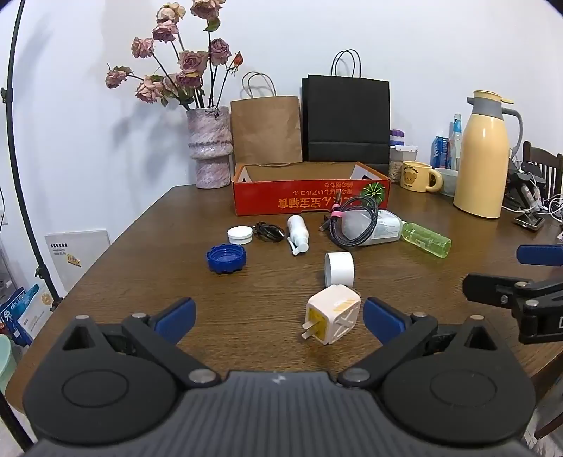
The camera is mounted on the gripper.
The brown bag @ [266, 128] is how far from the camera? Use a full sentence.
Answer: The brown bag @ [266, 128] has a depth from the camera of 29.2 inches.
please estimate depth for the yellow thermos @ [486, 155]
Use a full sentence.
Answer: The distance between the lens and the yellow thermos @ [486, 155] is 17.9 inches.
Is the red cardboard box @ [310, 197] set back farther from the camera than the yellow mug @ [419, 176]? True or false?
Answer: false
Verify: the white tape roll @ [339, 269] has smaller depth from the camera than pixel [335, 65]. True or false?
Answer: true
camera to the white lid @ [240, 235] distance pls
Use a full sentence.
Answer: The camera sees the white lid @ [240, 235] at a depth of 16.5 inches.
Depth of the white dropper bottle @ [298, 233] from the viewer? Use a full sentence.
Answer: The depth of the white dropper bottle @ [298, 233] is 15.7 inches.
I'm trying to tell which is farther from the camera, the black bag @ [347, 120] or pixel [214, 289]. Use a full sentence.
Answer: Of the black bag @ [347, 120] and pixel [214, 289], the one with the larger depth is the black bag @ [347, 120].
